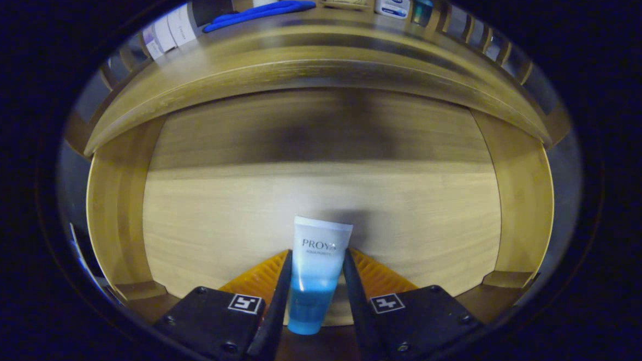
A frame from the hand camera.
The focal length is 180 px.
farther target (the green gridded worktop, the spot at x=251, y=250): no green gridded worktop visible
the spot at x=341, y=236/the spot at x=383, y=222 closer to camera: spot at x=341, y=236
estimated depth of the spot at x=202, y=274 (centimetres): 12
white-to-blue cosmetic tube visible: true
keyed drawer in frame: false
